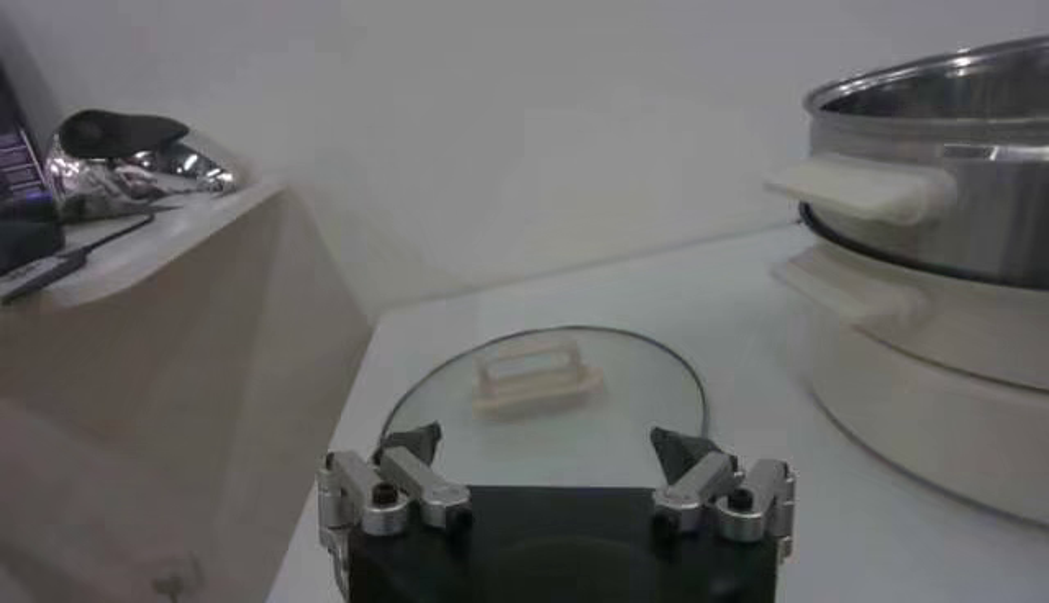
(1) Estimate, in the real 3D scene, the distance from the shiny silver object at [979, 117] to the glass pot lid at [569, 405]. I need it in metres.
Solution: 0.387
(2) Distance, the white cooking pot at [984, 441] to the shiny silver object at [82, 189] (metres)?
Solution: 0.802
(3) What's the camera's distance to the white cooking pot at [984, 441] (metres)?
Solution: 0.286
